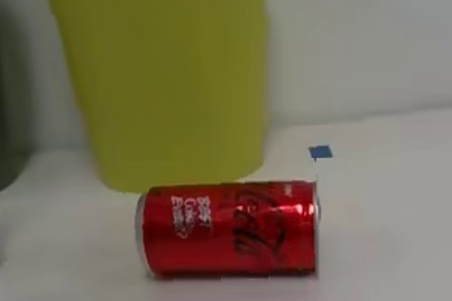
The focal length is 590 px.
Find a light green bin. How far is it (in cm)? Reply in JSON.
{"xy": [160, 29], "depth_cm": 43.4}
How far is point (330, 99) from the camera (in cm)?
64.0
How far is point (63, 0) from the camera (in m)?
0.452
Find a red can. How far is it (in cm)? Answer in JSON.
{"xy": [230, 227], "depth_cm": 32.7}
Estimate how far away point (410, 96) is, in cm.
63.6
